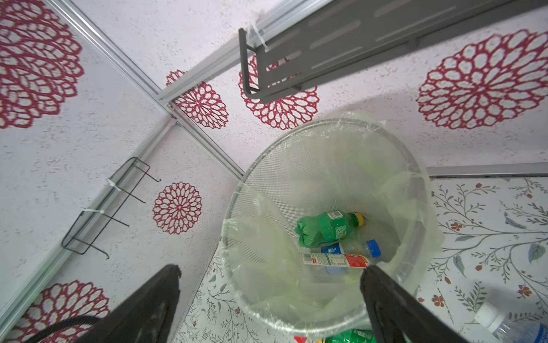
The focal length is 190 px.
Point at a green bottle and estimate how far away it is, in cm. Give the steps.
Pixel: (322, 229)
Edge pixels: (298, 234), (364, 220)
Apparent span = √((364 - 298)² + (234 - 220)²) = 67 px
Real span ≈ 15.9 cm
Distance from the camera = focal length · real span / apparent span = 190 · 15.9 / 67 = 45.1 cm
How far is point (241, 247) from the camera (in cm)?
27.2
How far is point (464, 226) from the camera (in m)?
0.361
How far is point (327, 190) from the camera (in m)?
0.413
